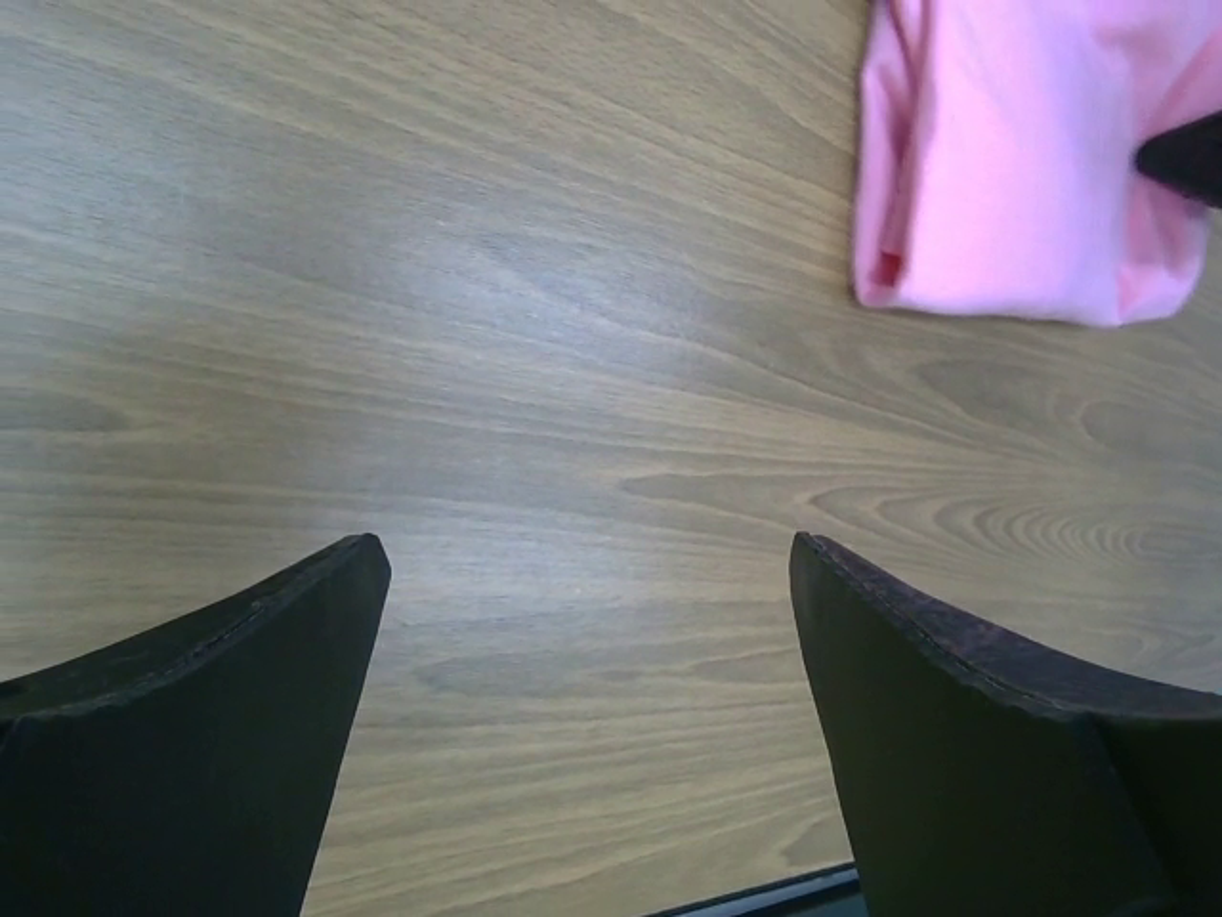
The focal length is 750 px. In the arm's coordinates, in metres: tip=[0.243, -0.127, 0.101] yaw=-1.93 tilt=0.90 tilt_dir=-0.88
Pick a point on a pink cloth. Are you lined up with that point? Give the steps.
Pink cloth: pixel (1012, 109)
Where the gripper would land if lowered straight down: (434, 485)
Offset right in the picture ≈ 0.241 m
Offset up in the picture ≈ 0.141 m
Picture right, in the arm's axes = (cos(yaw), sin(yaw)) = (cos(-1.93), sin(-1.93)) = (-0.352, -0.936)
Picture up, in the arm's axes = (-sin(yaw), cos(yaw)) = (0.936, -0.352)
Move = offset right × picture right + offset up × picture up = 0.241 × (-0.352, -0.936) + 0.141 × (0.936, -0.352) = (0.047, -0.275) m
Target = tip + move = (0.243, -0.127) + (0.047, -0.275) = (0.290, -0.402) m
Distance to move = √(0.047² + (-0.275)²) = 0.279 m
Lined up (within 0.02 m)? 0.279 ≥ 0.02, so no
